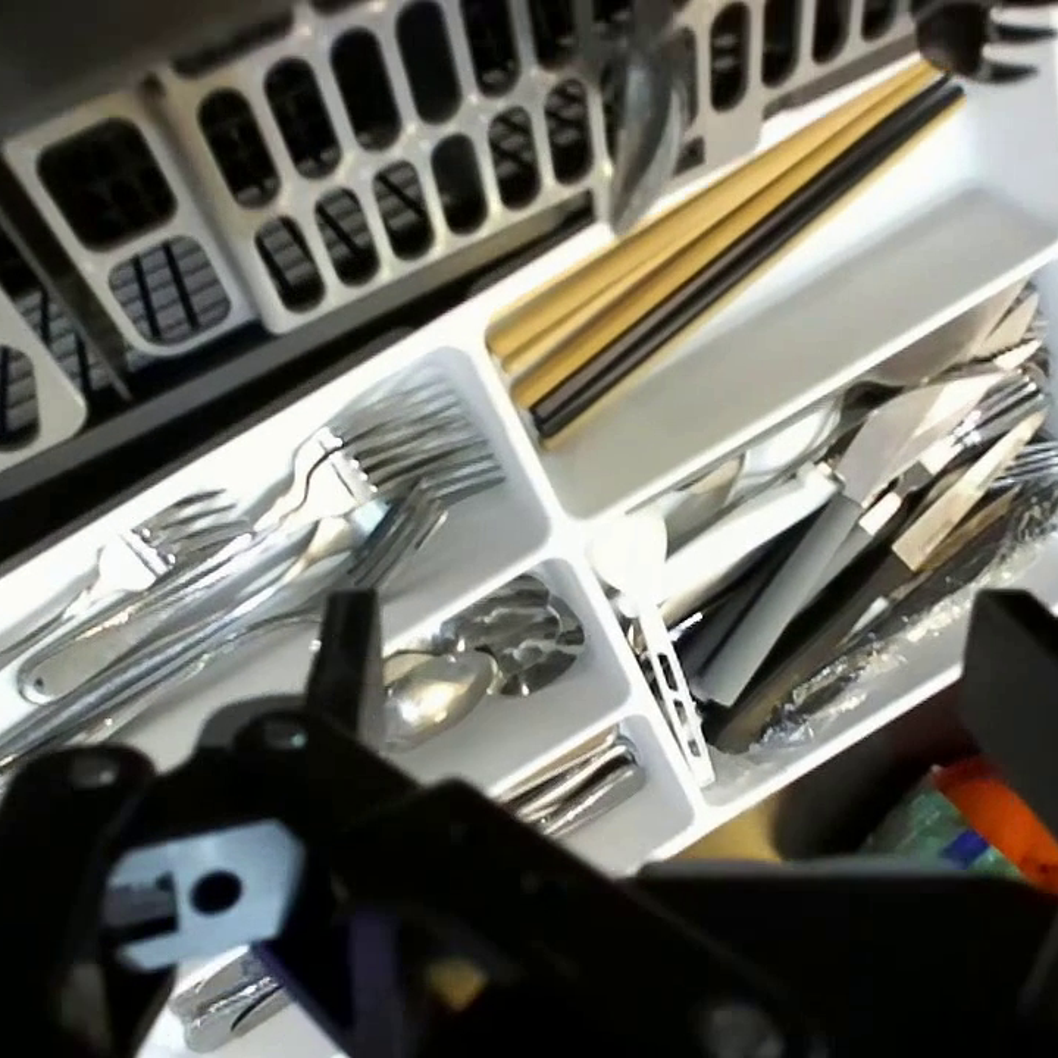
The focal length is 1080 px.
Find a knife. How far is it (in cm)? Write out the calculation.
Location: (894, 567)
Edges: (712, 743), (1044, 420)
Span in the image = sqrt((1044 - 712)^2 + (743 - 420)^2) = 463 px
True span ≈ 19.5 cm
Distance = focal length * true span / span in the image = 1080 * 19.5 / 463 = 45.5 cm
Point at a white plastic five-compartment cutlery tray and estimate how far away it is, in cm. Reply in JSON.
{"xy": [973, 222], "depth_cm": 40.2}
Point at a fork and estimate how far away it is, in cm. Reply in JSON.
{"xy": [196, 523], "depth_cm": 36.6}
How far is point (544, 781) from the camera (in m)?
0.490
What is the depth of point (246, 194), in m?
0.196
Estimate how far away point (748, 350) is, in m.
0.402
